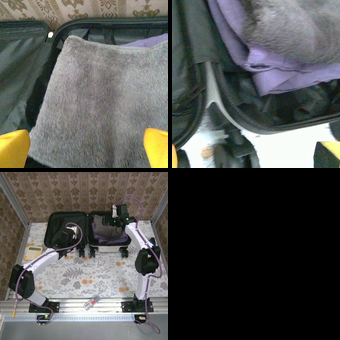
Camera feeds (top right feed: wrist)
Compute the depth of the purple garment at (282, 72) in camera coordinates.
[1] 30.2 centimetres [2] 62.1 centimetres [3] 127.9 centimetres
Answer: 1
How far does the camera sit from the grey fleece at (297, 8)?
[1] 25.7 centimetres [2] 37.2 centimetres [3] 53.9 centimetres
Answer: 1
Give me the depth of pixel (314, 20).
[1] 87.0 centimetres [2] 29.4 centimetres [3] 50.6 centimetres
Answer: 2
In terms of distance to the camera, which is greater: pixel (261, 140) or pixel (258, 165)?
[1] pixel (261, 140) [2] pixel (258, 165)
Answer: 1
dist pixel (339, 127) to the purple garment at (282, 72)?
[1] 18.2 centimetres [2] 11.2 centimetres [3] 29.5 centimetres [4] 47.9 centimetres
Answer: 1
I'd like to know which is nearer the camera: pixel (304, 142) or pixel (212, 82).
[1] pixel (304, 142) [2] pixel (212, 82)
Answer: 2
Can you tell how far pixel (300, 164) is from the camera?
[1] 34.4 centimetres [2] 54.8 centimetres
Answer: 1
